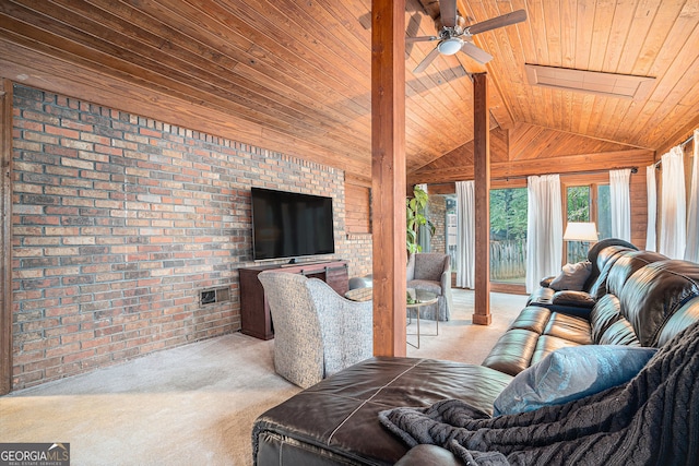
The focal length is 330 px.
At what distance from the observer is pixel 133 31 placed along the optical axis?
8.38 ft

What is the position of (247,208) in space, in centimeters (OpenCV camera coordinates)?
(-128, -30, 419)

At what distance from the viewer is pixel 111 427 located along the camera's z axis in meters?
2.00

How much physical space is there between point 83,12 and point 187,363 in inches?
111

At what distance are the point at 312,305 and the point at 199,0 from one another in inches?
92.7

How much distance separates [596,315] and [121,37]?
4.20 metres

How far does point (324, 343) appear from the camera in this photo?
2400 millimetres

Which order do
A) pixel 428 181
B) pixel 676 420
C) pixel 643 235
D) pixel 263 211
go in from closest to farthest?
pixel 676 420 < pixel 263 211 < pixel 643 235 < pixel 428 181

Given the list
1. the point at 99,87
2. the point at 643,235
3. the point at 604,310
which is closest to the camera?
the point at 604,310

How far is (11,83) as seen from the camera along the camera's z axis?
2.46m

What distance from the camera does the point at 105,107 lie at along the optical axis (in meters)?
2.96

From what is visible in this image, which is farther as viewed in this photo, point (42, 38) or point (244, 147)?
point (244, 147)

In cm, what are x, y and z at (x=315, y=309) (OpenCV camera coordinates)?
(-24, 54, 237)

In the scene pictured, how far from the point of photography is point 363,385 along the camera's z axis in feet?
4.70

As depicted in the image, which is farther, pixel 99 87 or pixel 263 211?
pixel 263 211

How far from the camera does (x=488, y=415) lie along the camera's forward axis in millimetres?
1104

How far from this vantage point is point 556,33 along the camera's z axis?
9.54 ft

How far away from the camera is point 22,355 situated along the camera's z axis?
2.48 m

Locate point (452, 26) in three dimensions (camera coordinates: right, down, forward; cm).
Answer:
(83, -165, 268)

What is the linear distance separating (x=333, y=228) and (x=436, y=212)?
9.37ft

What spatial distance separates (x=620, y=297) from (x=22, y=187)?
434 centimetres

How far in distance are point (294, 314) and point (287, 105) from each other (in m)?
2.63

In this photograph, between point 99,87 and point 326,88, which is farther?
point 326,88
